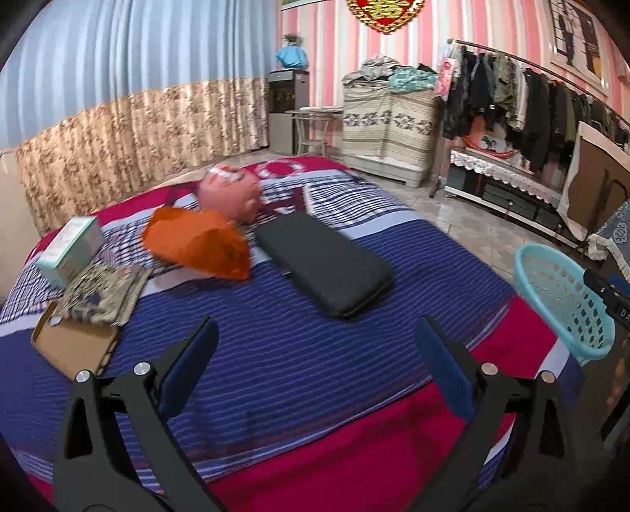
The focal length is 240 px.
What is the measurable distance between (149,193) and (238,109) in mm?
2542

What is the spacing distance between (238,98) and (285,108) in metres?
0.559

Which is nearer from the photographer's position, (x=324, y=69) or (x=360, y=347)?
(x=360, y=347)

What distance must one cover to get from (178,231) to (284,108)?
2.749 metres

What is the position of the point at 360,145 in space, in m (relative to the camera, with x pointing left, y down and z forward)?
(-0.396, -0.905, 1.946)

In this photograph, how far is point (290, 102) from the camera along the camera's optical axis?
7.707 feet

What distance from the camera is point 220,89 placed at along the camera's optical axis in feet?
6.725

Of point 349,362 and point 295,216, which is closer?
point 349,362

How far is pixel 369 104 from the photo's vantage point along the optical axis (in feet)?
5.595

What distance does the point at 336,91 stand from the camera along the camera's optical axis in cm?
226.6

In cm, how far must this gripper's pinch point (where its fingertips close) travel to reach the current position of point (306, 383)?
5.8

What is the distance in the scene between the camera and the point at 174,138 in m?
1.948

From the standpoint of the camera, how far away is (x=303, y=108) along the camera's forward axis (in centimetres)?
219.5

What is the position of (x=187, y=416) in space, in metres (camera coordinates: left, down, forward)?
(0.084, 0.109, 0.116)

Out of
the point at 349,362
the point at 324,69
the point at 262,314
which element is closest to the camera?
the point at 349,362

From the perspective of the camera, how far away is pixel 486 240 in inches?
50.17

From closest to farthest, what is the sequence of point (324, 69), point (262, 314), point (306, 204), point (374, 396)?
point (374, 396) < point (262, 314) < point (306, 204) < point (324, 69)

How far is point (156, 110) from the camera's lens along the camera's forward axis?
163.3 cm

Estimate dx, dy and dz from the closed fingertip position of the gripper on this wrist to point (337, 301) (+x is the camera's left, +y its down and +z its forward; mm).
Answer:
(-18, 7, 65)

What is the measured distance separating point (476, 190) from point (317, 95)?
1990mm

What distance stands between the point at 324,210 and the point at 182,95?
2.433 m

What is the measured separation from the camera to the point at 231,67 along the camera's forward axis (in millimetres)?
1980

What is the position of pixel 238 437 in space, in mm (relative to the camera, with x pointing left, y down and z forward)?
(47, 114, 111)

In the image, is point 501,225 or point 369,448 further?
point 501,225

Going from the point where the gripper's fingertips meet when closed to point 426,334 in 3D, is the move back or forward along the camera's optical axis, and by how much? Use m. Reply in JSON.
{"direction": "back", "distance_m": 0.039}

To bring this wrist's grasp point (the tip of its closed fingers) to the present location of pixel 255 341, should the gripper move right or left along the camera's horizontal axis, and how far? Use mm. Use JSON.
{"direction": "left", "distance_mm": 46}

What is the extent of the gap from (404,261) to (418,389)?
14.5cm
